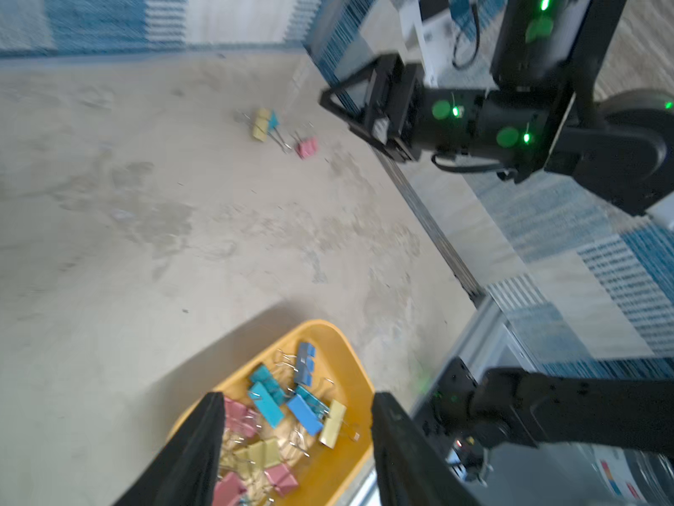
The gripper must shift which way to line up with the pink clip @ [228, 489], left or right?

Left, no doubt.

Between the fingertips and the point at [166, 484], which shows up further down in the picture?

The point at [166, 484] is further down in the picture.

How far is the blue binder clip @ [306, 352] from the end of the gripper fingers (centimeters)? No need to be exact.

It measures 32 cm.

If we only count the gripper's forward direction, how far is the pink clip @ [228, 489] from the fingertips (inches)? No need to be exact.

4 in ahead.

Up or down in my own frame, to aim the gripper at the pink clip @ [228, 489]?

It's down in the gripper's frame.

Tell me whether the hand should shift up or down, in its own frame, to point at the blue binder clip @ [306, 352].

Move down.

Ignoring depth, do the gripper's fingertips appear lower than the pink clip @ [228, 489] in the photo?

No.

